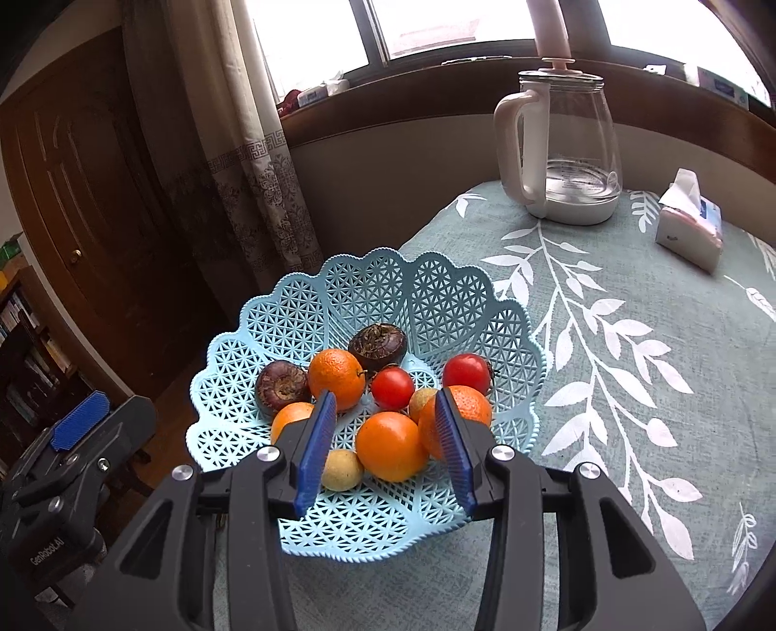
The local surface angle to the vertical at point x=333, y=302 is 43°.
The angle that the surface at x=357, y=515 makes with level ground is 47°.
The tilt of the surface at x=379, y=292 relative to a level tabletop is 47°.
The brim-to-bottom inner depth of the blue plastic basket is 5.2 centimetres.
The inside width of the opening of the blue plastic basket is 20.6 centimetres.
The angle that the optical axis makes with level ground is 44°.
